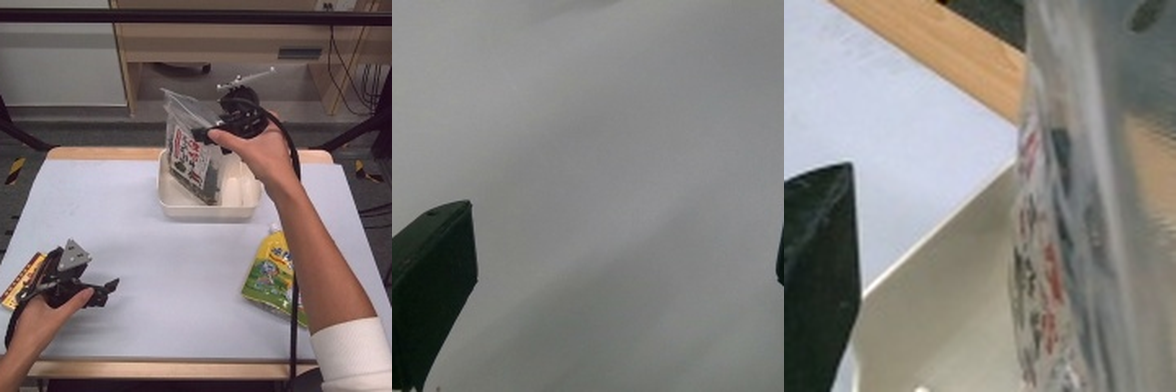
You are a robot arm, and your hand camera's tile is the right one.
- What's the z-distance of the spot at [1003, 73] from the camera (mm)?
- 496 mm
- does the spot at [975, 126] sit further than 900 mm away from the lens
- Nope
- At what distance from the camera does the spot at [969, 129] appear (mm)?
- 442 mm
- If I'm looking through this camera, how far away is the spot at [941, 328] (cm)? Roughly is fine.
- 33 cm
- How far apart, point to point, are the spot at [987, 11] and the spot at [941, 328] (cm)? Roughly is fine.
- 124 cm
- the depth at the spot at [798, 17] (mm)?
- 524 mm
